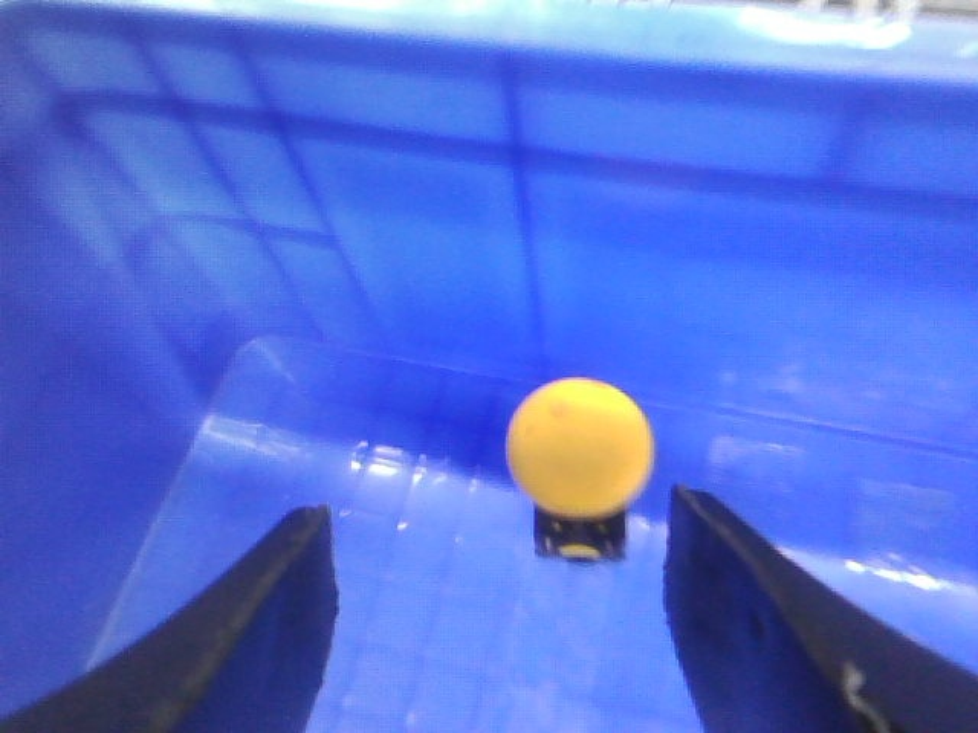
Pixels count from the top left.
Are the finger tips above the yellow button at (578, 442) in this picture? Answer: no
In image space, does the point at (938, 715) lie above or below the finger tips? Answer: below
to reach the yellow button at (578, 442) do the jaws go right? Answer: yes
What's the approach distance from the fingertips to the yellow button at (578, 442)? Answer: ~8.1 cm
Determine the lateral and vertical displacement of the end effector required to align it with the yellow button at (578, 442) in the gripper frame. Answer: right: 2.1 cm / down: 2.2 cm
